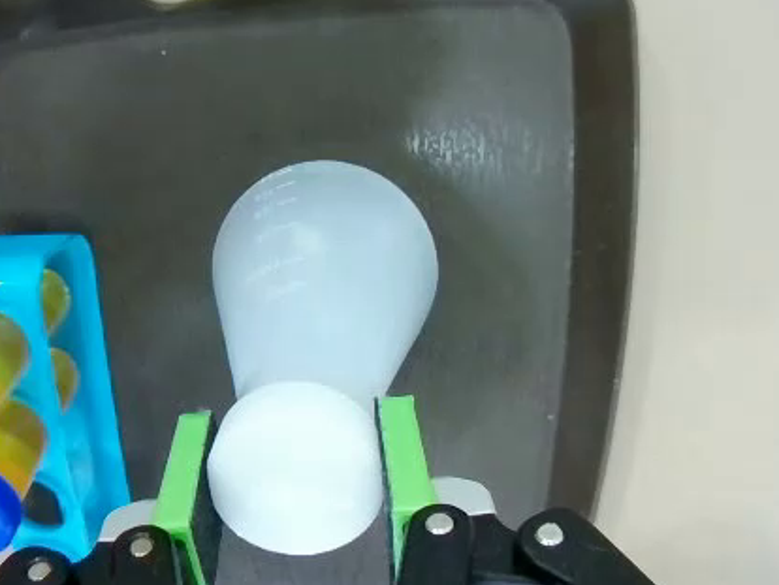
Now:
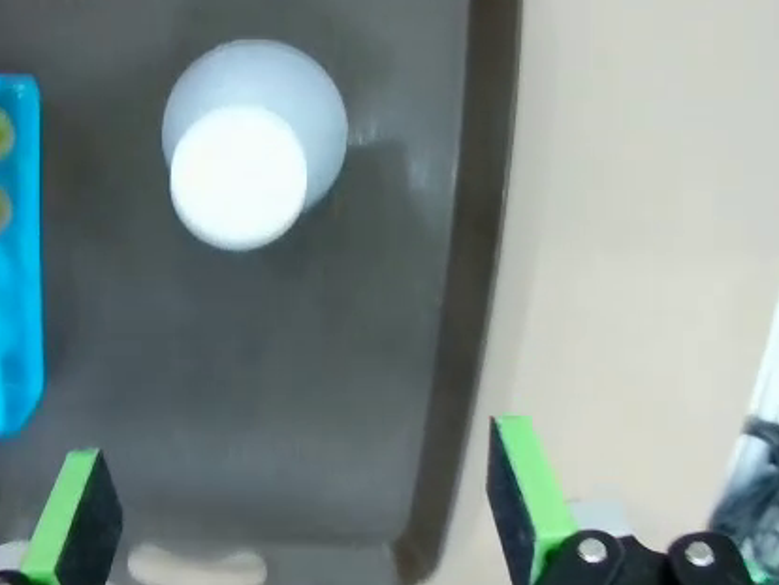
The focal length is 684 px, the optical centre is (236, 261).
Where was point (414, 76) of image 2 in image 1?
[517, 182]
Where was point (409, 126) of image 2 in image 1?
[513, 240]
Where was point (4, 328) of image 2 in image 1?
[90, 504]
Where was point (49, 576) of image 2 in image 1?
on the gripper
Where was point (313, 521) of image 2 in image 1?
out of view
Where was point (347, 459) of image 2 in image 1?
hidden
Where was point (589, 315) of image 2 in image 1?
[705, 402]
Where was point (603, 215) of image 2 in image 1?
[720, 301]
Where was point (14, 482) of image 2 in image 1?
out of view
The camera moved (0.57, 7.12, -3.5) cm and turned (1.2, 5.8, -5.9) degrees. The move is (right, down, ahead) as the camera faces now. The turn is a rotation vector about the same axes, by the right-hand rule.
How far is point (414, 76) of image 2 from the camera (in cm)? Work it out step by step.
Match in image 1: (517, 182)
Lens distortion: too large to triangulate
Estimated depth: about 30.7 cm
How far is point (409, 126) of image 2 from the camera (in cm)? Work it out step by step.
Match in image 1: (513, 240)
Lens distortion: too large to triangulate
Estimated depth: about 31.4 cm
